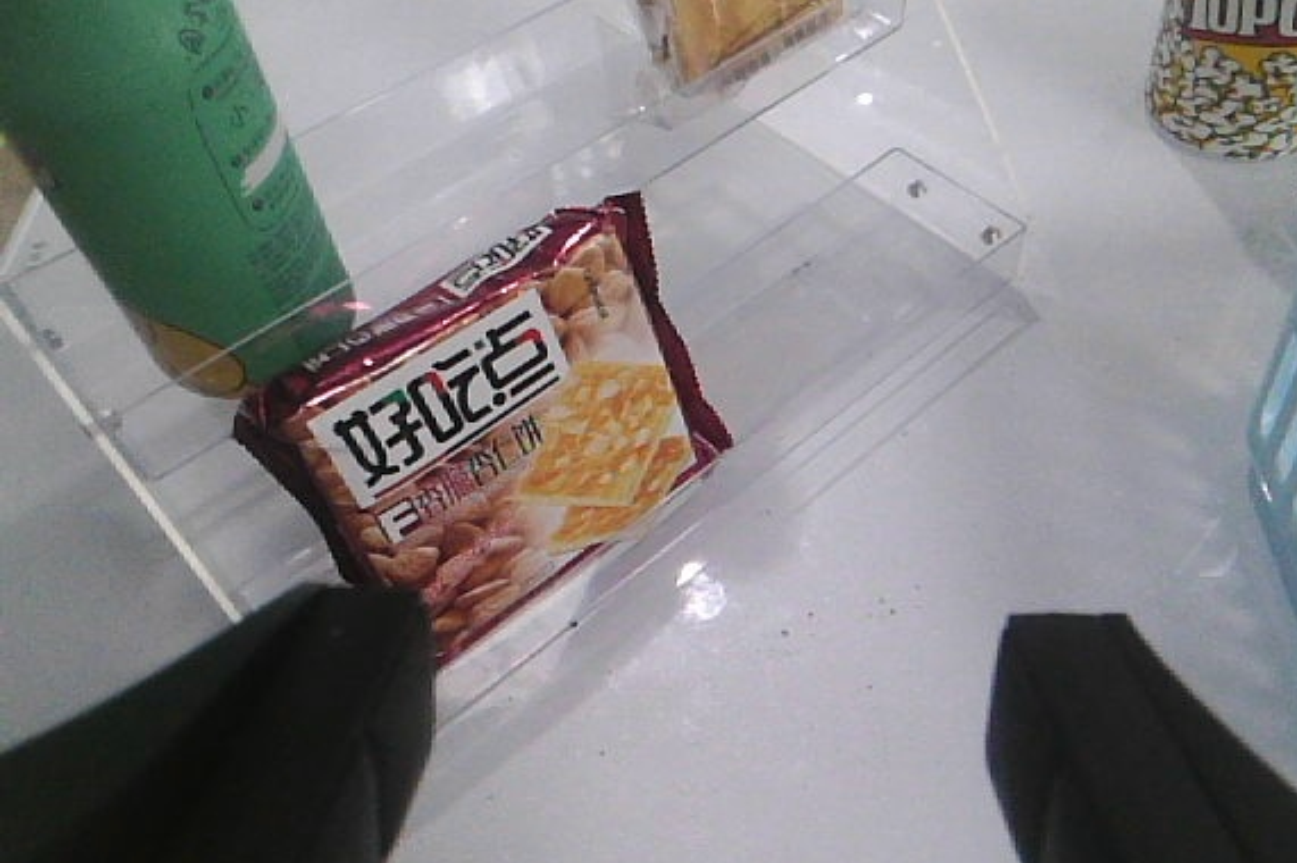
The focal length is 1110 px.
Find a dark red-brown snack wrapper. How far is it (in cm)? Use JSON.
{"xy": [496, 430], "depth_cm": 35.8}
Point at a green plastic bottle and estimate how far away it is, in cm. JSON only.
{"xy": [139, 112], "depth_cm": 27.6}
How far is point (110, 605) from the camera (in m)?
0.430
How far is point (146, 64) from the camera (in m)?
0.272
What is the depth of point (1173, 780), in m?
0.084
